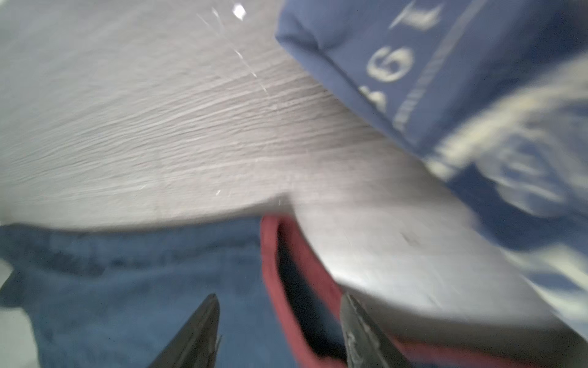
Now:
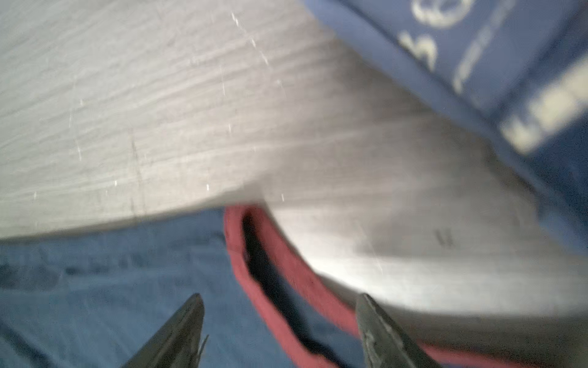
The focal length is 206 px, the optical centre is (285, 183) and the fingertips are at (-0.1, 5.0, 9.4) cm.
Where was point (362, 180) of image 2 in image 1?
[343, 189]
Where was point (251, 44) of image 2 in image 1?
[252, 74]
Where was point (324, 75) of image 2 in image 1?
[312, 102]
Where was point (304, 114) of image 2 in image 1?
[296, 133]
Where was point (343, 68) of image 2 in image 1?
[325, 96]
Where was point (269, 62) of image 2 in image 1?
[266, 89]
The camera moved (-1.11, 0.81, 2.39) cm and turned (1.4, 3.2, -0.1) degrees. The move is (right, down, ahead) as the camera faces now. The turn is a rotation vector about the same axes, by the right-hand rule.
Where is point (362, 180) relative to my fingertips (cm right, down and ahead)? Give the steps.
In image 1: (343, 189)
Lens distortion: small
Corrected for the turn = (343, 189) rotated by (-1.4, -3.2, 0.1) degrees = (331, 194)
Parallax in x = 331 - 362 = -31 px
Pixels from centre = 331 - 285 = 46 px
Depth = (focal length * move right - pixels from centre * move ahead) / parallax = (206 * (-1.11) - 46 * 2.39) / (-31) = (-228.66 - 109.94) / (-31) = -338.6 / (-31) = 10.9 cm
Right of the camera = (x - centre x) * depth / focal length = (362 - 285) * 10.9 / 206 = 4.1 cm
Down from the camera = (y - centre y) * depth / focal length = (180 - 183) * 10.9 / 206 = -0.2 cm
From the fingertips = (right, down, depth) - fingertips = (4.1, -0.2, 10.9) - (-0.1, 5.0, 9.4) = (4.2, -5.2, 1.5) cm
Between the fingers? no
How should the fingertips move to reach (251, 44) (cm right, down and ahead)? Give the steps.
In image 1: (252, 74)
Lens distortion: small
Corrected for the turn = (252, 74) rotated by (-1.4, -3.2, 0.1) degrees = (241, 79)
Parallax in y = 79 - 44 = 35 px
Pixels from centre = 79 - 183 = -104 px
Depth = (focal length * move down - pixels from centre * move ahead) / parallax = (206 * 0.81 - (-104) * 2.39) / 35 = (166.86 - (-248.56)) / 35 = 415.42 / 35 = 11.9 cm
Right of the camera: about -2.0 cm
Down from the camera: about -7.6 cm
From the fingertips = (right, down, depth) - fingertips = (-2.0, -7.6, 11.9) - (-0.1, 5.0, 9.4) = (-1.9, -12.6, 2.5) cm
Between the fingers? no
